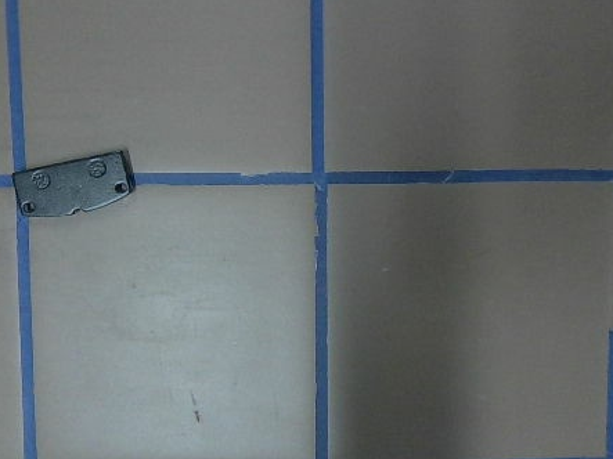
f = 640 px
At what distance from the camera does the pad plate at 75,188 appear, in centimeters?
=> 50.8
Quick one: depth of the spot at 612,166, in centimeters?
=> 51.8
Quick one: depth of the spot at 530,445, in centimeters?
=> 52.3
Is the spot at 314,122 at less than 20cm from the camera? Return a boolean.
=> False
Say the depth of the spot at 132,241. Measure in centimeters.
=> 51.9
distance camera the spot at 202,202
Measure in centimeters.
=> 51.8
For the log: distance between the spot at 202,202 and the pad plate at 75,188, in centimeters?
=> 10.0
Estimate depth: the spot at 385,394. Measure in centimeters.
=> 52.2
